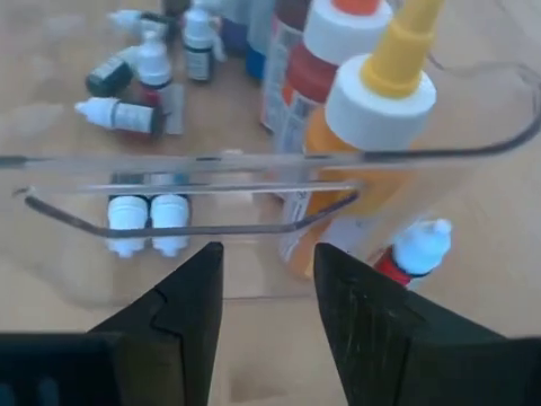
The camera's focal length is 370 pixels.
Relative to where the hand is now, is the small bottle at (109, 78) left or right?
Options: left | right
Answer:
left
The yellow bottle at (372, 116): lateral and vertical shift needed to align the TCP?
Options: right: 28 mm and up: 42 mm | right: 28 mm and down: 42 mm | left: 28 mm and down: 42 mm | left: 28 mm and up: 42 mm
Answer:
right: 28 mm and up: 42 mm
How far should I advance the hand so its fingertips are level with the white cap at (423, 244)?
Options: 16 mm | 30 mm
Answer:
30 mm
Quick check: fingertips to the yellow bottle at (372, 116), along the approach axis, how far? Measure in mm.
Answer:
12 mm
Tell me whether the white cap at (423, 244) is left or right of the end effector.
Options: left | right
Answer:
right
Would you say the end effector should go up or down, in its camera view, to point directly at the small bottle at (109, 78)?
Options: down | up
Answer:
up
